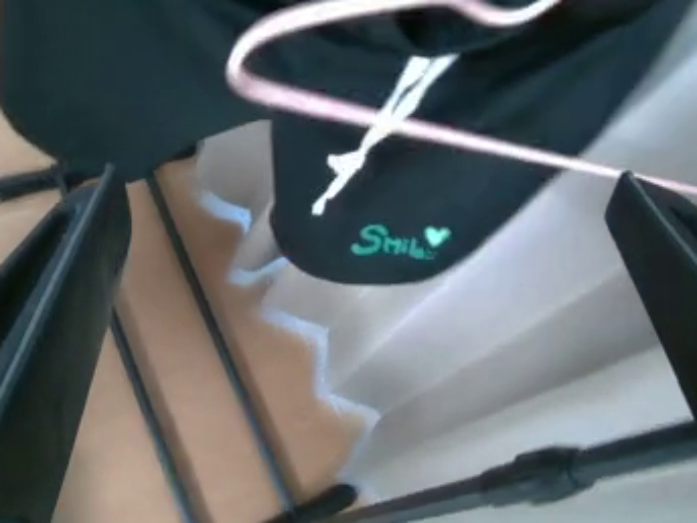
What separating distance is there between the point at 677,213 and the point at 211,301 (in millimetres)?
1159

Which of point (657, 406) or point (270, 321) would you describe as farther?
point (270, 321)

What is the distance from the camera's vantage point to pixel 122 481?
1.060 m

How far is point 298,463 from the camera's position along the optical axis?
119.0cm

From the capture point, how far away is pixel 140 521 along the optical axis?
1.044m

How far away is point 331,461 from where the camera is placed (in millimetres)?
1215

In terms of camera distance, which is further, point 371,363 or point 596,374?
point 371,363

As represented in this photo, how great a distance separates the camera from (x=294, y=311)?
1.223m

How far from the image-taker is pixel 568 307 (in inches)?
28.35

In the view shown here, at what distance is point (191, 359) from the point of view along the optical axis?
1.196 m

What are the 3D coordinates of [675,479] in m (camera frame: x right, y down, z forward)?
(0.328, 0.218, 0.671)

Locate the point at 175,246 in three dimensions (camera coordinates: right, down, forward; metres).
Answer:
(-0.344, -0.030, 1.281)

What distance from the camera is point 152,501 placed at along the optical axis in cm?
106.5

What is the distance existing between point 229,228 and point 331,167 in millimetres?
789

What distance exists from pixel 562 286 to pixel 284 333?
684 mm

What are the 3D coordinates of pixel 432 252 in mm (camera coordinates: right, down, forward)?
(91, -10, 710)

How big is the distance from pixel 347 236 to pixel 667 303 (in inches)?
20.98

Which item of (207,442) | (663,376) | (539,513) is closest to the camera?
(663,376)

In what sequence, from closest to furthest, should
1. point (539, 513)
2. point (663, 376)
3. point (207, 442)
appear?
point (663, 376)
point (539, 513)
point (207, 442)

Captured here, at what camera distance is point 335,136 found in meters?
0.561

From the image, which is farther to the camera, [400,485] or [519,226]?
[400,485]

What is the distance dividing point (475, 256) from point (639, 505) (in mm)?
312

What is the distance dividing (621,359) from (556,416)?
11.3 cm
